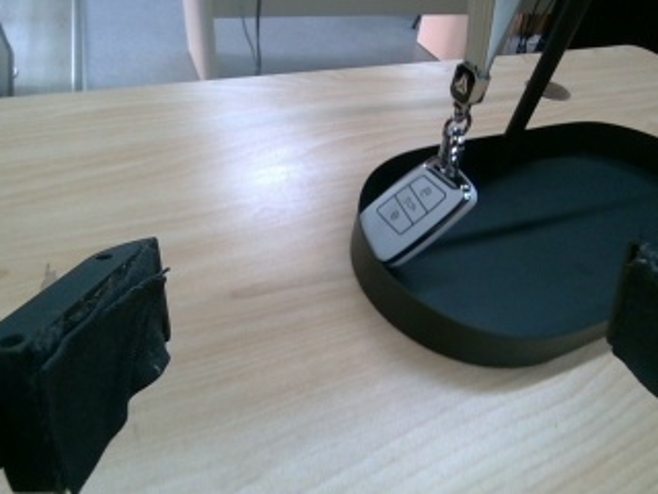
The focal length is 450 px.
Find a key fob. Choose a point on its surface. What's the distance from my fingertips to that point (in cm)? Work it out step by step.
Where the fingertips would meet: at (381, 255), depth ~ 11.2 cm
Key fob: at (424, 202), depth ~ 23.9 cm
Ahead = object depth - fingertip depth = 23.9 - 11.2 = 12.7 cm
Right of the fingertips ~ 3.4 cm
Down from the fingertips ~ -2.6 cm
Straight-line distance = sqrt(ahead**2 + right**2 + down**2) = sqrt(12.7**2 + 3.4**2 + (-2.6)**2) = 13.4 cm
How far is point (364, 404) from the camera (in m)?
0.20
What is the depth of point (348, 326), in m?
0.23
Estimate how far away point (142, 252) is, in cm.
7.9
